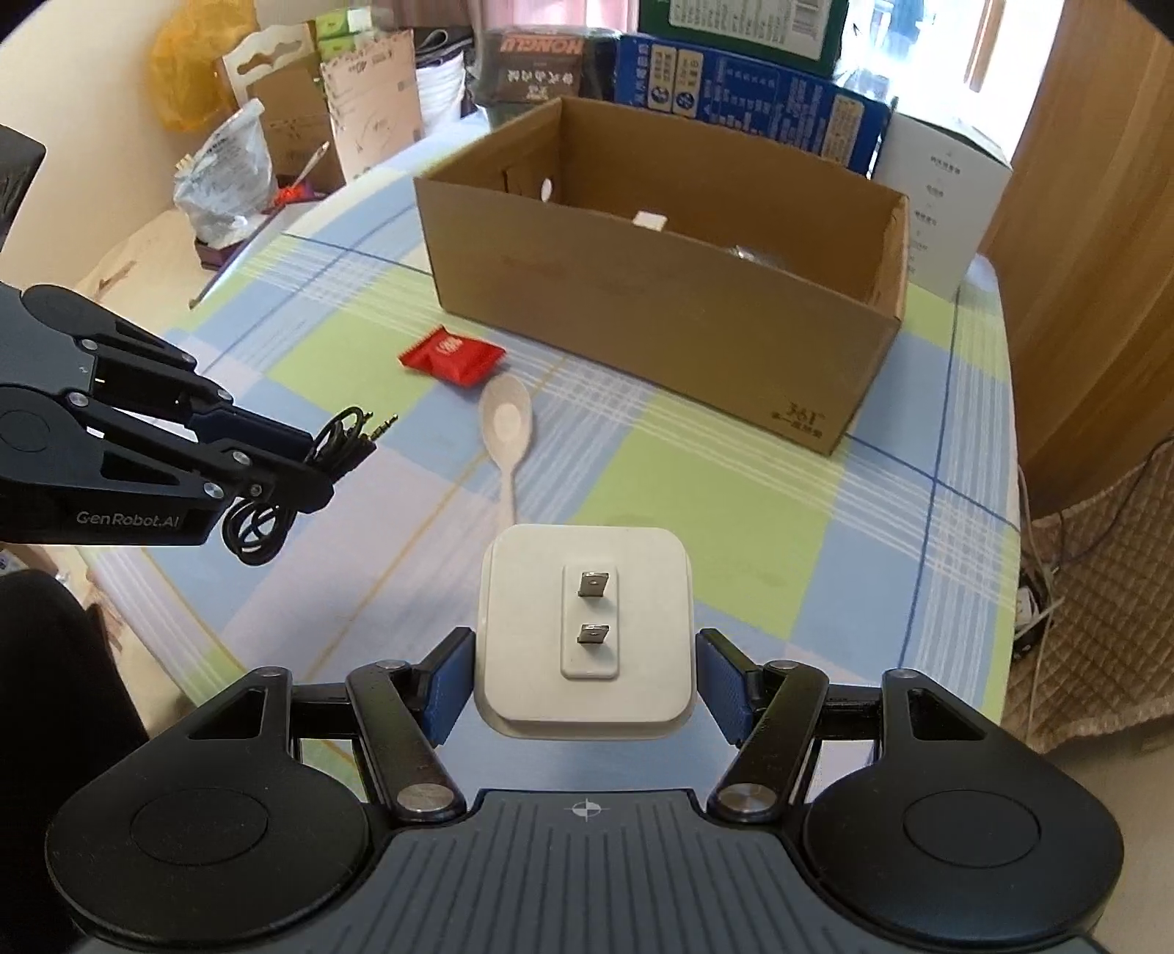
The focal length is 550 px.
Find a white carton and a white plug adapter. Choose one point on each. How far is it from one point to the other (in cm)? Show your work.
White carton: at (952, 173), depth ≈ 36.3 cm
White plug adapter: at (580, 654), depth ≈ 11.7 cm
Difference in the image plane ≈ 49.8 cm
Depth difference = 36.3 − 11.7 = 24.6 cm
Total distance = √(difference in the image plane² + depth difference²) = √(49.8² + 24.6²) = 55.5 cm
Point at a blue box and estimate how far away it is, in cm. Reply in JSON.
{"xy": [690, 81], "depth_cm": 42.0}
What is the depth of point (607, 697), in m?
0.11
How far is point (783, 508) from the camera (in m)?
0.34
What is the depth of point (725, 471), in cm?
35.3
